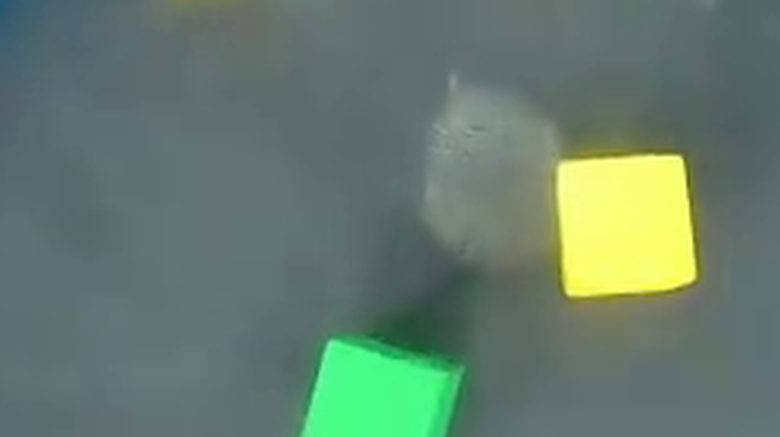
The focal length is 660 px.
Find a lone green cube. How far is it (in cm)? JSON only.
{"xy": [382, 413], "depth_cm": 14.6}
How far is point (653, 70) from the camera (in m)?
0.168
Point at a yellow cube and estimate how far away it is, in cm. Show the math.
Position in the image: (628, 223)
Edges: (622, 158), (630, 295)
Apparent span = √((630 − 622)² + (295 − 158)²) = 137 px
Real span ≈ 3.0 cm
Distance from the camera = focal length × real span ÷ apparent span = 660 × 3.0 ÷ 137 = 14.5 cm
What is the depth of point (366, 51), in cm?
18.3
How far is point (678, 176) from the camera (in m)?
0.137
